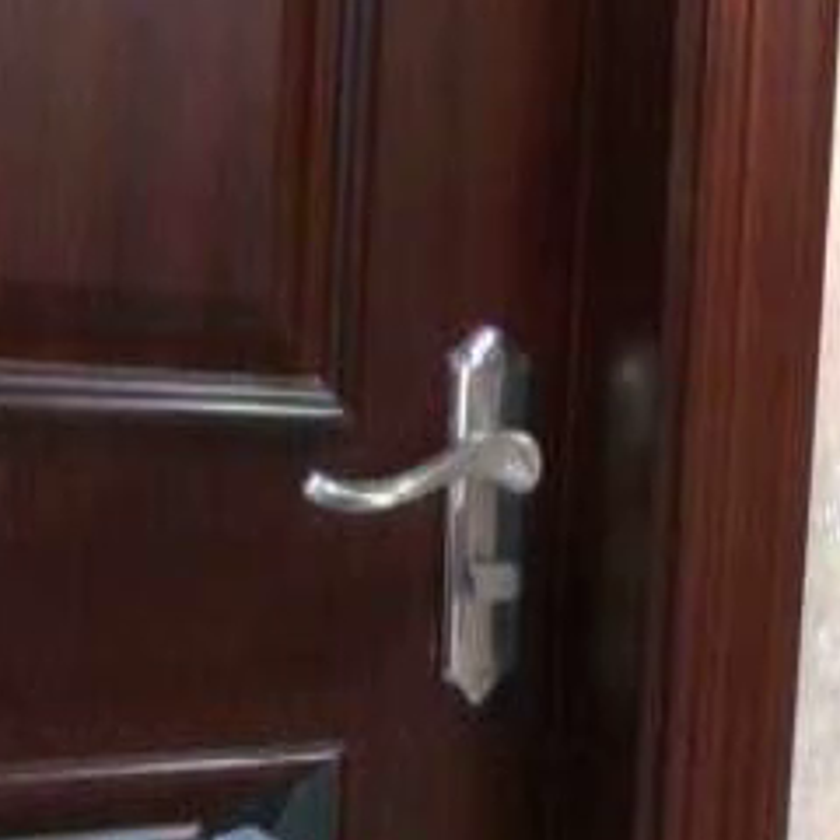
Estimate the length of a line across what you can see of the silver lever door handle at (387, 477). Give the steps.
Real span ≈ 11.6 cm
Endpoints: (305, 488), (541, 459)
Span in the image = √((541 - 305)² + (488 - 459)²) = 238 px
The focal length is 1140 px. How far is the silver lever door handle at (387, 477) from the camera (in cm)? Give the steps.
Distance = focal length · real span / span in the image = 1140 · 11.6 / 238 = 55.6 cm
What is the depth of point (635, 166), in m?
0.572
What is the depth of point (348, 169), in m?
0.567
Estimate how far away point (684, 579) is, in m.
0.534
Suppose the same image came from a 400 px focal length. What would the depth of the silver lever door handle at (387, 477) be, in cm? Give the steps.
Distance = focal length · real span / span in the image = 400 · 11.6 / 238 = 19.5 cm
